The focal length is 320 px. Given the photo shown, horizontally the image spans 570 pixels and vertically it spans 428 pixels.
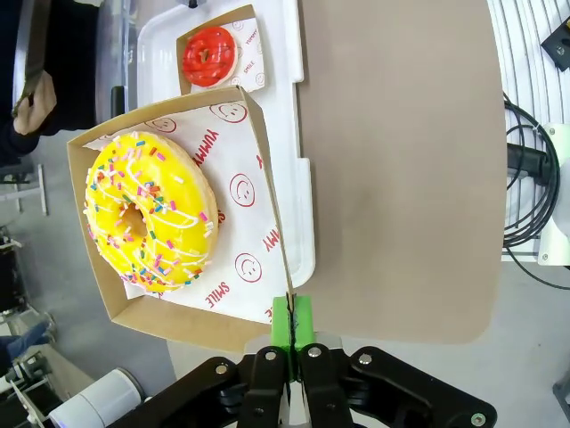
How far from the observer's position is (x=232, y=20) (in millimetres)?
404

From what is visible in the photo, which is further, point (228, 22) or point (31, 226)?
point (31, 226)

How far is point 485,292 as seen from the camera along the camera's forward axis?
36.4 cm

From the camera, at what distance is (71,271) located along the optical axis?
250.7cm

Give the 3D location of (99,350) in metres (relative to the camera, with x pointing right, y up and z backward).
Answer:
(-1.815, -1.294, -2.618)

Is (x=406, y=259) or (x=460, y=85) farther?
(x=406, y=259)

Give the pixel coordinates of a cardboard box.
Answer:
[191,325]

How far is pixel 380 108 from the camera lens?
37.3cm

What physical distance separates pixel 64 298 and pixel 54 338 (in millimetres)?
1128

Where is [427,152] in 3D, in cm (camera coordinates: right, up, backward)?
(17.4, 8.0, -36.3)

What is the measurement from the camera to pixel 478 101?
32.2 cm

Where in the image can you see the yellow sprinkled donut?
[151, 211]

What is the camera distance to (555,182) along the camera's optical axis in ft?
1.222

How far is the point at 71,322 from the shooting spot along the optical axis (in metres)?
2.783

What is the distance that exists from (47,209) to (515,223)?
11.046ft

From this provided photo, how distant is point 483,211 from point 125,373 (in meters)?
3.067

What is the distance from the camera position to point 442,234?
37.6 centimetres

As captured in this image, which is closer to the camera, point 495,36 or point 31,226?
point 495,36

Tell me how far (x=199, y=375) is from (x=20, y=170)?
388.5cm
